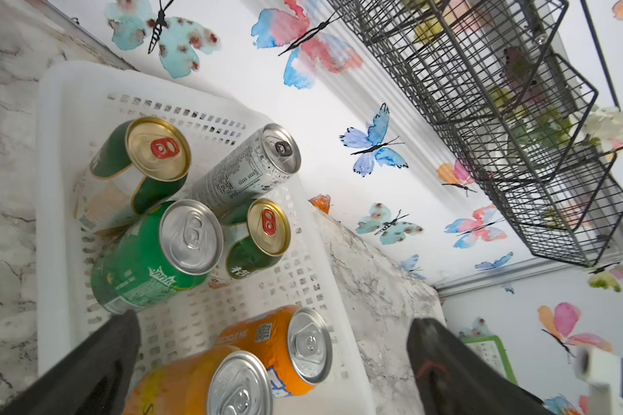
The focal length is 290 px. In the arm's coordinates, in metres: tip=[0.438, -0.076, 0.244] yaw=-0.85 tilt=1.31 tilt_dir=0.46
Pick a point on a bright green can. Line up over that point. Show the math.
Bright green can: at (160, 261)
Going straight down, the gripper lands at: (61, 396)
Error right in the picture ~ 0.002 m
Error up in the picture ~ 0.060 m
Picture right, in the arm's axes = (cos(yaw), sin(yaw)) = (cos(-0.85), sin(-0.85)) = (0.660, -0.751)
Picture up, in the arm's axes = (-sin(yaw), cos(yaw)) = (0.751, 0.660)
Move = error right * picture right + error up * picture up = 0.002 * (0.660, -0.751) + 0.060 * (0.751, 0.660) = (0.046, 0.038) m
Goal = tip + move = (0.438, -0.076) + (0.046, 0.038) = (0.484, -0.038) m
Distance to move = sqrt(0.046**2 + 0.038**2) = 0.060 m
Lined up before moving (within 0.02 m)? 0.060 >= 0.02, so no
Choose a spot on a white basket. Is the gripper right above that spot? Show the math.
White basket: at (90, 97)
Going straight down, the gripper lands at: (61, 396)
Error right in the picture ~ -0.082 m (measured in the arm's xy plane; from this camera angle, the point appears right of the landing spot)
Error up in the picture ~ 0.175 m
Picture right, in the arm's axes = (cos(yaw), sin(yaw)) = (cos(-0.85), sin(-0.85)) = (0.660, -0.751)
Picture up, in the arm's axes = (-sin(yaw), cos(yaw)) = (0.751, 0.660)
Move = error right * picture right + error up * picture up = -0.082 * (0.660, -0.751) + 0.175 * (0.751, 0.660) = (0.077, 0.177) m
Goal = tip + move = (0.438, -0.076) + (0.077, 0.177) = (0.515, 0.101) m
Distance to move = sqrt(0.077**2 + 0.177**2) = 0.193 m
Lined up (within 0.02 m)? 0.193 >= 0.02, so no
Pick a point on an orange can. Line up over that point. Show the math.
Orange can: at (284, 336)
Going straight down, the gripper lands at: (61, 396)
Error right in the picture ~ 0.119 m
Error up in the picture ~ 0.037 m
Picture right, in the arm's axes = (cos(yaw), sin(yaw)) = (cos(-0.85), sin(-0.85)) = (0.660, -0.751)
Picture up, in the arm's axes = (-sin(yaw), cos(yaw)) = (0.751, 0.660)
Move = error right * picture right + error up * picture up = 0.119 * (0.660, -0.751) + 0.037 * (0.751, 0.660) = (0.106, -0.065) m
Goal = tip + move = (0.438, -0.076) + (0.106, -0.065) = (0.544, -0.141) m
Distance to move = sqrt(0.106**2 + (-0.065)**2) = 0.124 m
Lined up before moving (within 0.02 m)? 0.124 >= 0.02, so no
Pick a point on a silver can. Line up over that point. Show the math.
Silver can: at (264, 162)
Going straight down, the gripper lands at: (61, 396)
Error right in the picture ~ 0.061 m
Error up in the picture ~ 0.159 m
Picture right, in the arm's axes = (cos(yaw), sin(yaw)) = (cos(-0.85), sin(-0.85)) = (0.660, -0.751)
Picture up, in the arm's axes = (-sin(yaw), cos(yaw)) = (0.751, 0.660)
Move = error right * picture right + error up * picture up = 0.061 * (0.660, -0.751) + 0.159 * (0.751, 0.660) = (0.160, 0.059) m
Goal = tip + move = (0.438, -0.076) + (0.160, 0.059) = (0.598, -0.017) m
Distance to move = sqrt(0.160**2 + 0.059**2) = 0.171 m
Lined up before moving (within 0.02 m)? 0.171 >= 0.02, so no
